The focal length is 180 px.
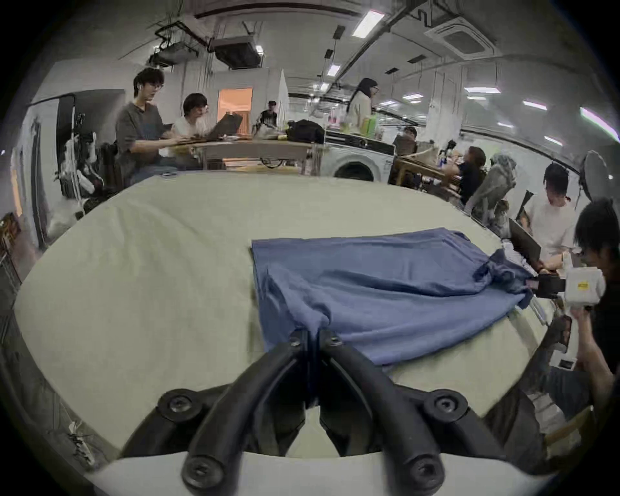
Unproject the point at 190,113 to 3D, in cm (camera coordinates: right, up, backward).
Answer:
(-104.5, 117.8, -109.4)

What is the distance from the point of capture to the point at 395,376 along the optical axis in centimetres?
15.1

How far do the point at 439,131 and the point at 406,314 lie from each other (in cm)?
731.1

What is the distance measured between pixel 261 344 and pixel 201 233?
276mm

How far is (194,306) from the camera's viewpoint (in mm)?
207

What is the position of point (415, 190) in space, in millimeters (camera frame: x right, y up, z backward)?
(771, 425, -1168)

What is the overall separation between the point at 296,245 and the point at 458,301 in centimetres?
28.8

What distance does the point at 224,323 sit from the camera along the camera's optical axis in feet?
0.648

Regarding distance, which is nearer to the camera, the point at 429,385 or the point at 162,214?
the point at 429,385

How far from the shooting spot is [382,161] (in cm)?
129.6

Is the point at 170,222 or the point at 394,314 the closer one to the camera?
the point at 394,314

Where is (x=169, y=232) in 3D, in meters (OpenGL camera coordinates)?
(-0.311, 0.034, -0.329)

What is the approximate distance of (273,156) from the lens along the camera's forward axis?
1195 mm

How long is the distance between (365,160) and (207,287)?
4.627ft

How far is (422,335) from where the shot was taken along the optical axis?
0.173 m

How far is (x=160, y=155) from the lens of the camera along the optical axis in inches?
38.11

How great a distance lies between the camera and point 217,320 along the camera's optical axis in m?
0.198

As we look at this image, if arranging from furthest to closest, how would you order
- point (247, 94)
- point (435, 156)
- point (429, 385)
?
1. point (247, 94)
2. point (435, 156)
3. point (429, 385)

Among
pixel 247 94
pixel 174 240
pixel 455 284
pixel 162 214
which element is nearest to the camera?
pixel 455 284

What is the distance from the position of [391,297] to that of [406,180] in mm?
1588

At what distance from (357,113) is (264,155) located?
42.12 inches

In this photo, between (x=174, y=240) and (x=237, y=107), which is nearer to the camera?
(x=174, y=240)

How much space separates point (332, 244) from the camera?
1.102 feet
